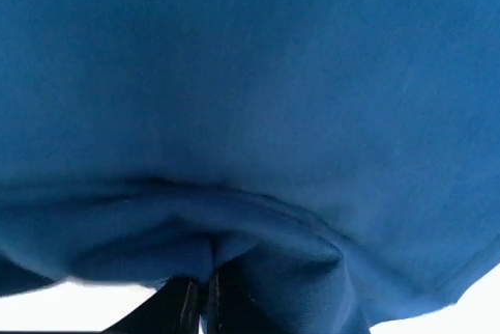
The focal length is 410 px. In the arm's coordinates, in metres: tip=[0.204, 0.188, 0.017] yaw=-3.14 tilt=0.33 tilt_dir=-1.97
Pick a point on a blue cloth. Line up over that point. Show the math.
Blue cloth: pixel (226, 148)
Going straight down, the gripper lands at: (207, 255)
Gap right in the picture ≈ 0.006 m
Gap up in the picture ≈ 0.044 m
Picture right, in the arm's axes = (cos(yaw), sin(yaw)) = (cos(-3.14), sin(-3.14)) = (-1.000, -0.002)
Picture up, in the arm's axes = (-sin(yaw), cos(yaw)) = (0.002, -1.000)
Move = gap right × picture right + gap up × picture up = 0.006 × (-1.000, -0.002) + 0.044 × (0.002, -1.000) = (-0.006, -0.044) m
Target = tip + move = (0.204, 0.188) + (-0.006, -0.044) = (0.198, 0.144) m
Distance to move = √((-0.006)² + (-0.044)²) = 0.044 m
Lined up already (within 0.02 m)? 0.044 ≥ 0.02, so no
